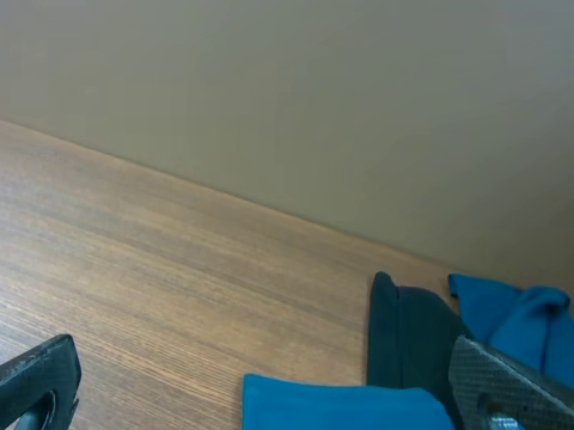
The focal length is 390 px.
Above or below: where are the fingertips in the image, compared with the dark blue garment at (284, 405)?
above
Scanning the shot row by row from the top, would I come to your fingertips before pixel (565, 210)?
no
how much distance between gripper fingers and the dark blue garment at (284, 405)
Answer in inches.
9.3
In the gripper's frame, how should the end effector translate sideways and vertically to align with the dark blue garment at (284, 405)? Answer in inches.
right 0.3 and down 7.5
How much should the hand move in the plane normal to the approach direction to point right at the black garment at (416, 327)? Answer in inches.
right 6.1 and down 8.7
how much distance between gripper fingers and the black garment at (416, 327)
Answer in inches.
14.9
